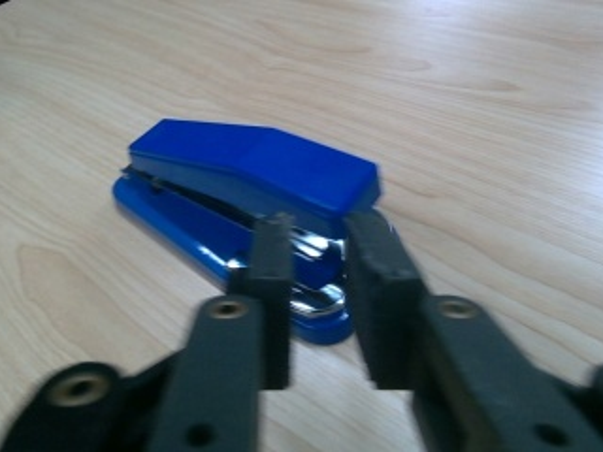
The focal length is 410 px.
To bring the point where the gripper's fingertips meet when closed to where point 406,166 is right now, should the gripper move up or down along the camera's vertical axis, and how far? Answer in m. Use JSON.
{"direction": "up", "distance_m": 0.036}

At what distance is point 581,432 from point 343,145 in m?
0.173

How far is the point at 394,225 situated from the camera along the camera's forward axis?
17.5 cm

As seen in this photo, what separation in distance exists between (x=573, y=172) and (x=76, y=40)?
361 millimetres

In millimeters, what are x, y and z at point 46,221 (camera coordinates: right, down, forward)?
(-128, -2, 199)

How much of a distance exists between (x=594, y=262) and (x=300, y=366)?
11.4 centimetres

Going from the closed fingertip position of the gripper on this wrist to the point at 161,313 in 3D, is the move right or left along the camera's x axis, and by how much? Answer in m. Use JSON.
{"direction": "left", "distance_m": 0.060}

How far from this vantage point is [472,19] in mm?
272

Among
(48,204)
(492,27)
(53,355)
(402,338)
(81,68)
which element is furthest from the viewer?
(81,68)

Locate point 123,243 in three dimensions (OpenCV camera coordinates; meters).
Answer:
(-0.082, 0.008, 0.185)

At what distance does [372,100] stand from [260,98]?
0.065 m

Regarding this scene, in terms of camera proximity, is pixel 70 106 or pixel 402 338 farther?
pixel 70 106

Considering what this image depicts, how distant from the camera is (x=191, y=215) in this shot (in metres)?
0.171

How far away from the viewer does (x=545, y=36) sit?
0.249 m

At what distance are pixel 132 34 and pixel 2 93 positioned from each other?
106mm

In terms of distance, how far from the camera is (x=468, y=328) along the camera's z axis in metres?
0.067

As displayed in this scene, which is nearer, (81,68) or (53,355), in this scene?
(53,355)

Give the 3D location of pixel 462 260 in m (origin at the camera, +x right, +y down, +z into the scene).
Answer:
(0.062, 0.014, 0.160)

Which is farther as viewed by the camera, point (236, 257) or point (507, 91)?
point (507, 91)

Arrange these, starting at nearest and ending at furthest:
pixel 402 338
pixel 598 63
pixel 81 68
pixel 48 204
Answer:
1. pixel 402 338
2. pixel 48 204
3. pixel 598 63
4. pixel 81 68

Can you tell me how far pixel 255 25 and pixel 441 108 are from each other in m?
0.163

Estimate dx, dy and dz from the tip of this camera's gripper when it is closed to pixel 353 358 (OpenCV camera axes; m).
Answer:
(0.013, 0.037, 0.029)

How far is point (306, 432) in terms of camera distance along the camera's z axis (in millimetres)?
128

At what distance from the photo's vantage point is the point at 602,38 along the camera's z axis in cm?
24.2

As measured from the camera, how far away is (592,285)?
149 mm

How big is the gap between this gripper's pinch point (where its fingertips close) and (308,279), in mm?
25

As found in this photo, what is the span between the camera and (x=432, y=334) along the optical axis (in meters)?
0.068
